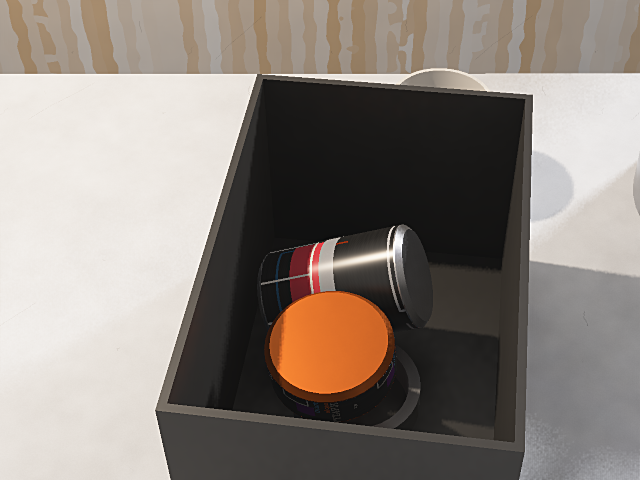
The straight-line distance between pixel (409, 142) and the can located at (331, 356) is 201 millimetres.
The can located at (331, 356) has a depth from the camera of 701 millimetres.
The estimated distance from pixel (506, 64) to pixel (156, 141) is 588 millimetres.
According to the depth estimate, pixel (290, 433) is 597 millimetres from the camera.
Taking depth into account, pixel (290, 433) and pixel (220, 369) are 156 millimetres apart.
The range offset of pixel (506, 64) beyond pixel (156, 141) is 415 millimetres.
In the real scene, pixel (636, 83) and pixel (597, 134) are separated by 89 millimetres, point to point.
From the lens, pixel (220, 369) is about 743 millimetres away.
